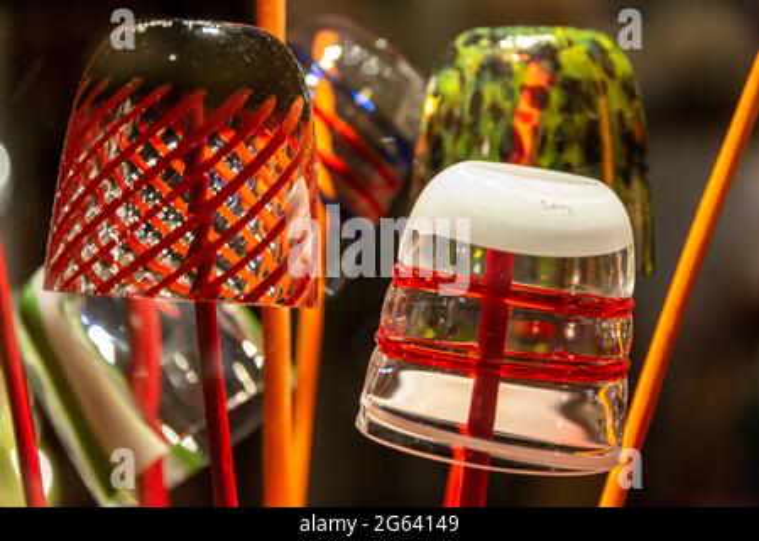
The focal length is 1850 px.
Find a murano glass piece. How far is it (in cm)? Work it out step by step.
Position in the image: (506, 325)
Edge pixels: (479, 467), (540, 169)
Size in the image = √((540 − 479)² + (467 − 169)²) = 304 px
Real size ≈ 9.6 cm
Depth = focal length × real size / size in the image = 1850 × 9.6 / 304 = 58.4 cm
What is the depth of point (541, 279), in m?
0.584
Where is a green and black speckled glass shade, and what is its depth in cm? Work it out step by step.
Position in the image: (541, 112)
Edge pixels: (433, 75), (644, 151)
Size in the image = √((644 − 433)² + (151 − 75)²) = 224 px
Real size ≈ 8.2 cm
Depth = focal length × real size / size in the image = 1850 × 8.2 / 224 = 67.7 cm
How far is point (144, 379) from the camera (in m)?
0.683
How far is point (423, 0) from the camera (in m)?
0.772
